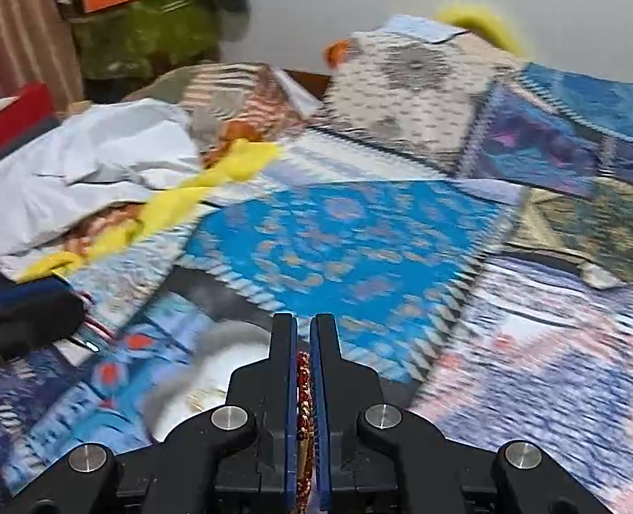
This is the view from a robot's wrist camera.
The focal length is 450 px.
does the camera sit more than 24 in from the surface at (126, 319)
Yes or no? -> no
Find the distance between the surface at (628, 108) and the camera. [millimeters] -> around 613 mm
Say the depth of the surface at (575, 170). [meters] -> around 0.549 m
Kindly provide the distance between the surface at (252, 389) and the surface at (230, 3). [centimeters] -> around 176.9 cm
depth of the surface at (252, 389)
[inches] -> around 3.6 in
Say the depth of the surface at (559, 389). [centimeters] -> around 22.1 cm
